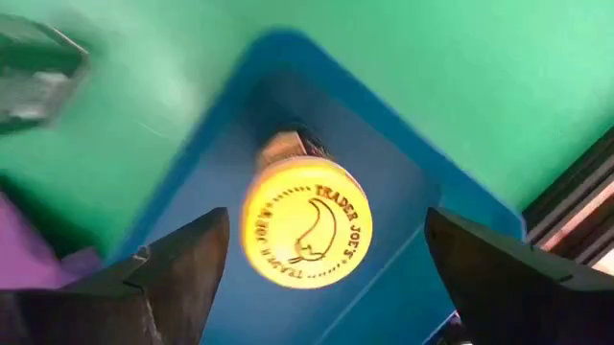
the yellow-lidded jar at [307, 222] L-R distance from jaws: 1.0 centimeters to the left
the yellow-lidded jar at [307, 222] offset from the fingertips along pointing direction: 0.6 centimeters
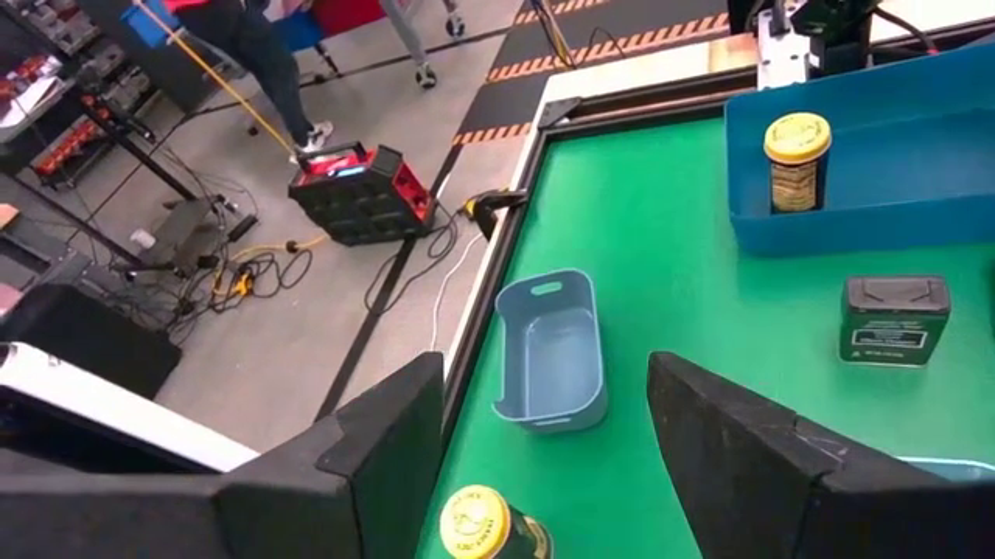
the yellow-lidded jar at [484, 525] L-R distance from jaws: 2.3 centimeters to the left
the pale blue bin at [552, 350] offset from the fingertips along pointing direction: 37.7 centimeters
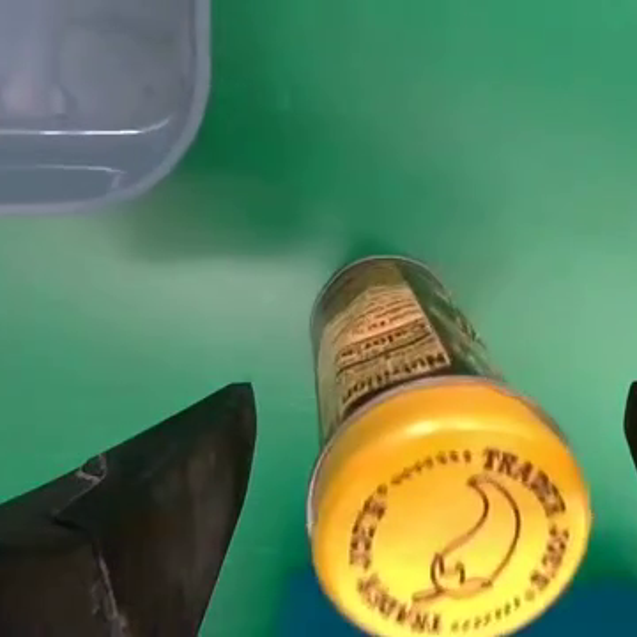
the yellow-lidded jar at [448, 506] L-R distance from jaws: 0.3 centimeters to the left
